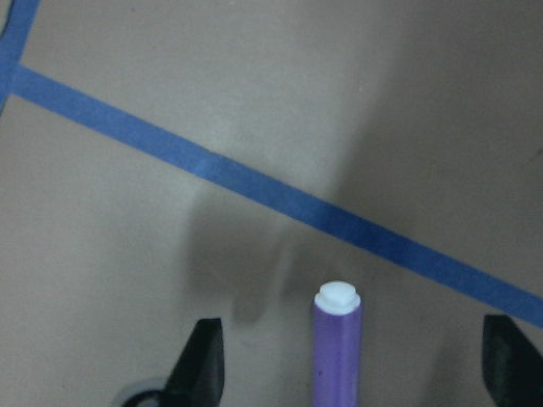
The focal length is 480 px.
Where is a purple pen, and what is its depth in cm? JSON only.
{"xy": [336, 347], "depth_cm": 15.8}
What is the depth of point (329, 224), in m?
0.164
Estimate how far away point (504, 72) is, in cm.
15.3
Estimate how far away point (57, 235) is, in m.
0.167
